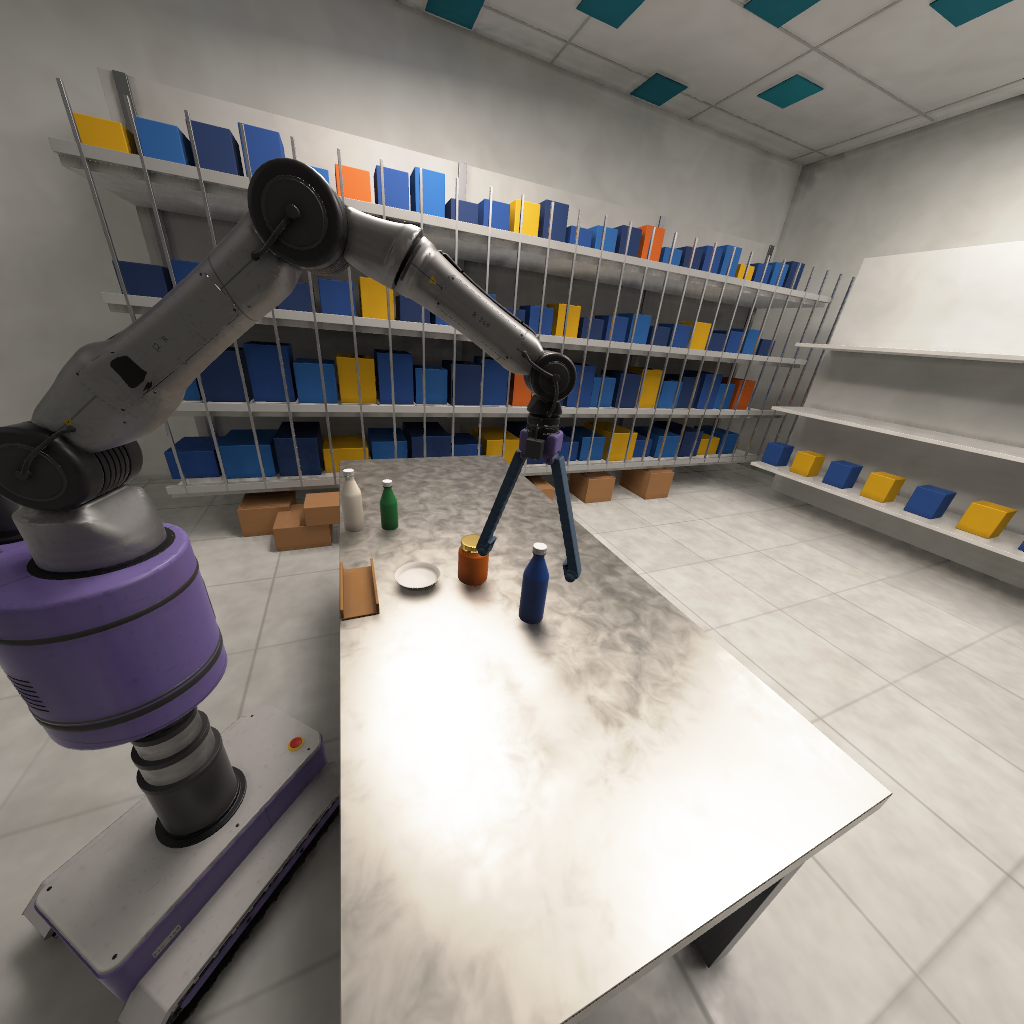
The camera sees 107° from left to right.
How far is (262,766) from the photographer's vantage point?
113.1cm

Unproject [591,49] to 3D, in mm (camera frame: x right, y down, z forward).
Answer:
(644, -3744, 3032)

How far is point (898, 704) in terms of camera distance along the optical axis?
1.84m

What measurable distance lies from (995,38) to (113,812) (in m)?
6.42

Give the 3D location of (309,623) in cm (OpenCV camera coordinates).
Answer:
(-107.7, 59.3, 199.1)

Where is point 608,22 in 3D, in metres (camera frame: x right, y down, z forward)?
(0.707, -3.584, 2.743)

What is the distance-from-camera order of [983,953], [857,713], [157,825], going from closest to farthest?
[157,825] < [983,953] < [857,713]

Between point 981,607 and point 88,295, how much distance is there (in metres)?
6.91

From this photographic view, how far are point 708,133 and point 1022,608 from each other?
512.7 centimetres

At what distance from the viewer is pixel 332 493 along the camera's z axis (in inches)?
107.29

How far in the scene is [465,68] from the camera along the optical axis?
3040 mm

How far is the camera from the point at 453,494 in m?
1.70

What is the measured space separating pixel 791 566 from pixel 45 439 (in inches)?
150.85

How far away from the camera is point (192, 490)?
8.021 ft

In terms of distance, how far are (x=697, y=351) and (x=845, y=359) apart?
1.63m

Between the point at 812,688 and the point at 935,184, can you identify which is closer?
the point at 812,688

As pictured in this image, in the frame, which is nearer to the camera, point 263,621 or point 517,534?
point 517,534

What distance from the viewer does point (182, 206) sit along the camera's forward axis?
2268 millimetres

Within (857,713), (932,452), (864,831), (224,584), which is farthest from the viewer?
(932,452)

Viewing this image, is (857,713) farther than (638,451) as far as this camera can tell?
No

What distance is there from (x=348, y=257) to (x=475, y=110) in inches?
157.53

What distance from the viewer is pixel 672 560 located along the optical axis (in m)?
2.90

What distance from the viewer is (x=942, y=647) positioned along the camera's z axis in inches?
88.66
